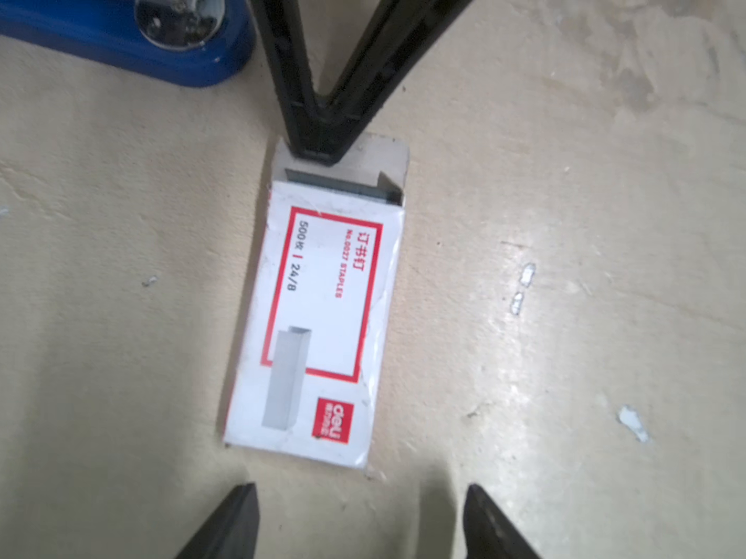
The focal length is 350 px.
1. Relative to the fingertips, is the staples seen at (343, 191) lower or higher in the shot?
higher
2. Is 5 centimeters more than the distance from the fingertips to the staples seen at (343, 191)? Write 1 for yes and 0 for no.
0
